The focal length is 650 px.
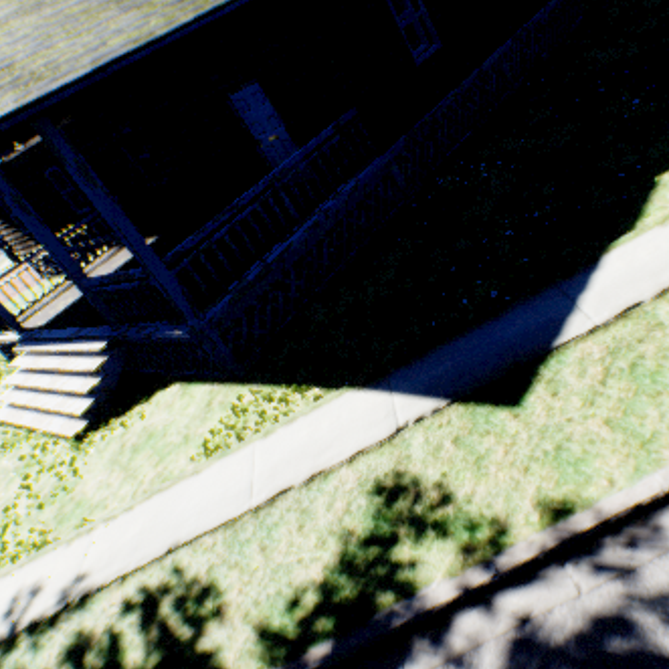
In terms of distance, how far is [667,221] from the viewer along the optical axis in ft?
22.9

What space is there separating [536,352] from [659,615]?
2945 mm

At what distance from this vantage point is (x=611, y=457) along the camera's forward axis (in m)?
4.87

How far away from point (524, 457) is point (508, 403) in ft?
2.51

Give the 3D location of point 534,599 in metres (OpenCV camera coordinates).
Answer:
(1.41, 1.82, 4.46)

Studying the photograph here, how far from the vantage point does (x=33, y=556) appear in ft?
28.3

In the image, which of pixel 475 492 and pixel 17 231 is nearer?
pixel 475 492

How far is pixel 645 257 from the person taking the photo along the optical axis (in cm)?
666

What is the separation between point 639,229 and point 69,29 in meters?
8.31

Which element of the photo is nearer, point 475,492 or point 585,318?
point 475,492

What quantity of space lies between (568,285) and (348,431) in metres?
2.94

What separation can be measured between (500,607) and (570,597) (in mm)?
512

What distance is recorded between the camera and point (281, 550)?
6147 mm

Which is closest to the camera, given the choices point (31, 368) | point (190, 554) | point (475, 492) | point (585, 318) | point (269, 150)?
point (475, 492)

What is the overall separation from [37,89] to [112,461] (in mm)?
5157

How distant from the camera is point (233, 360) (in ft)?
32.2

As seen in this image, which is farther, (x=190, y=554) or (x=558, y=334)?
(x=190, y=554)

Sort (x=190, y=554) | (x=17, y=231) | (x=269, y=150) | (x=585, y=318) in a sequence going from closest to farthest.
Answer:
(x=585, y=318)
(x=190, y=554)
(x=269, y=150)
(x=17, y=231)

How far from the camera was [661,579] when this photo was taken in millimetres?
4057

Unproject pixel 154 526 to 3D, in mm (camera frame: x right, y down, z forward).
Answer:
(-1966, 2128, 7689)

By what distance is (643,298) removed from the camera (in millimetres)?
6152

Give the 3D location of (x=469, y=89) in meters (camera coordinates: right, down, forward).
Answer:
(3.06, -5.48, 13.88)

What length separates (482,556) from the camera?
4.84 m
